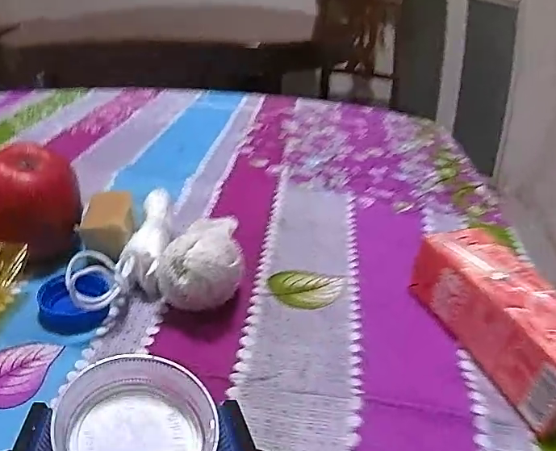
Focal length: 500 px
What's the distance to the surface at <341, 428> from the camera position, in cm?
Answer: Approx. 20.0 centimeters.
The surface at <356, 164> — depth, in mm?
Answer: Approx. 488 millimeters.
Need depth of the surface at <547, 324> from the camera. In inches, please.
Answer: Approx. 8.8 inches.
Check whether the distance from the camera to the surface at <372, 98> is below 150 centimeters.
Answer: Nope.
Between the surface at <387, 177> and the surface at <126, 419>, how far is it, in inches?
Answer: Approx. 15.3 inches.
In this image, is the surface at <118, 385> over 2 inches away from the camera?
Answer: Yep.
